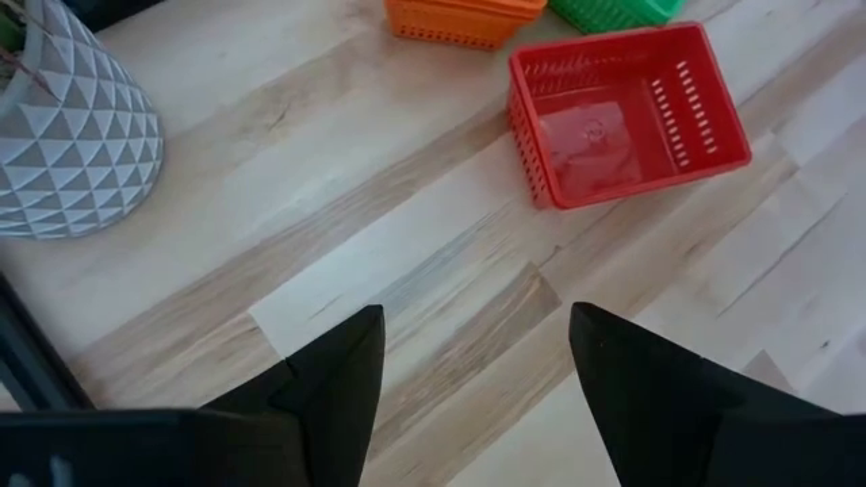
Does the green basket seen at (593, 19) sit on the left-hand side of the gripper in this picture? nope
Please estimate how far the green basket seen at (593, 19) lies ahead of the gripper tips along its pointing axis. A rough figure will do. 12in
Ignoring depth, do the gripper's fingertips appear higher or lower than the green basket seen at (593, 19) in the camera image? lower
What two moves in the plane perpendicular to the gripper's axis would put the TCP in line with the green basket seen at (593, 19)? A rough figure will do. right 5in / up 4in
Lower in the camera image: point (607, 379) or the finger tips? point (607, 379)
